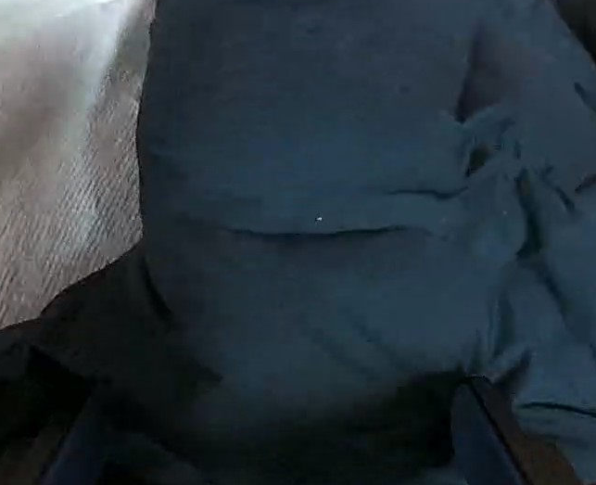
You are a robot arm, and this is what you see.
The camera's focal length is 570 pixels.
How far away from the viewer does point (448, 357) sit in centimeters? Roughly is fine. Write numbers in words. eleven centimetres
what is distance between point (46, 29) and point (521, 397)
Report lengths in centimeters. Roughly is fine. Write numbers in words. sixteen centimetres
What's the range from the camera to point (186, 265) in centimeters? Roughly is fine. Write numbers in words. eleven centimetres
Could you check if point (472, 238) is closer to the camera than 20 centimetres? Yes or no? yes
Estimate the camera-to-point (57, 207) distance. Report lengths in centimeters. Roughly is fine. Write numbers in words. thirteen centimetres
